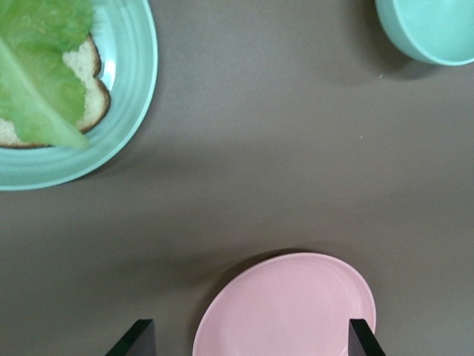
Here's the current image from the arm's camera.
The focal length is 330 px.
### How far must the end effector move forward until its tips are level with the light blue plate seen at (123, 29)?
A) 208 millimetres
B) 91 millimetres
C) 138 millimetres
B

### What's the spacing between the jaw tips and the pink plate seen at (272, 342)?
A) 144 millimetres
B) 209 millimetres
B

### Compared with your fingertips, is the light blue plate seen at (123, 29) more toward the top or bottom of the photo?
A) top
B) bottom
A

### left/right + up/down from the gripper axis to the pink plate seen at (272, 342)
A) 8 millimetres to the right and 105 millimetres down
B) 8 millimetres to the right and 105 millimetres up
A

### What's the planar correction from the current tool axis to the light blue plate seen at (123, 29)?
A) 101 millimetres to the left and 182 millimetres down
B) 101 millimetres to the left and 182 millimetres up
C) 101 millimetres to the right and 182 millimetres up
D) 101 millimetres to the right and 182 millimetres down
B

